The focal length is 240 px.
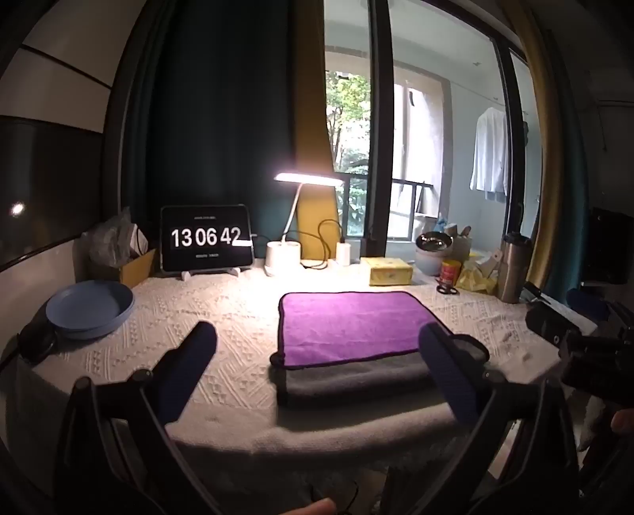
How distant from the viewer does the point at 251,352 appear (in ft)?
1.043

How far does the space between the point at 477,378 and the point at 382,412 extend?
0.670ft

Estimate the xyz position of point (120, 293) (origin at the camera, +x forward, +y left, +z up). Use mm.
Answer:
(365, 387, -75)

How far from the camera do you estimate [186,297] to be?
0.445 m

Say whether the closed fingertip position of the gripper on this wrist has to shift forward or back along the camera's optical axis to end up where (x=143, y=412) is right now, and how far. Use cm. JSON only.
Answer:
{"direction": "back", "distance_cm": 8.3}

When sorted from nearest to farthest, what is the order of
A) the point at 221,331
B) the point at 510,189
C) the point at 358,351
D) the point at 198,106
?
the point at 358,351 → the point at 221,331 → the point at 198,106 → the point at 510,189

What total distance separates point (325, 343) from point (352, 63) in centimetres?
262.8

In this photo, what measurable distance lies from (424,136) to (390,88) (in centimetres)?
211.6

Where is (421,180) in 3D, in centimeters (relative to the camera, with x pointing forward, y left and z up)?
(255.4, -123.9, 88.7)

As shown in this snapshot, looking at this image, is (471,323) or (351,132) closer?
(471,323)

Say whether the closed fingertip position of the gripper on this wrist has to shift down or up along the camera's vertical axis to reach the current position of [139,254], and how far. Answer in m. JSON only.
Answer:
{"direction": "up", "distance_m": 0.039}

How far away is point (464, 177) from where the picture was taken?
2194 mm

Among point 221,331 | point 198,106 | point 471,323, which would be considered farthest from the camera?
point 198,106

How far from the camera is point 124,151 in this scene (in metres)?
0.464

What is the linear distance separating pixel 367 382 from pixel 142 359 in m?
0.296

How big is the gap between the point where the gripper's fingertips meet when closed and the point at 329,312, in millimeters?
322

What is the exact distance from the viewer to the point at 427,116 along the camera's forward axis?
2.243 meters

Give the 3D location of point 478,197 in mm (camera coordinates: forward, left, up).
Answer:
(2252, -1844, 658)

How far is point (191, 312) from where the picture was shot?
15.52 inches

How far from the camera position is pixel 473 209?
2.292 meters

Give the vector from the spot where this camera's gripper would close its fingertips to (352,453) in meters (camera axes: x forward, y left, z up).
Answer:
(0.042, -0.035, -0.152)

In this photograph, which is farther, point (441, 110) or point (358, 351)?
point (441, 110)

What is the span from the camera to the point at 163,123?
519 millimetres

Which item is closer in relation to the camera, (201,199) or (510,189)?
(201,199)

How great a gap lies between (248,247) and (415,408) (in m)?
0.552

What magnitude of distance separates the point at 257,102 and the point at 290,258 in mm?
447

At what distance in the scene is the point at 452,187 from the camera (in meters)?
2.237
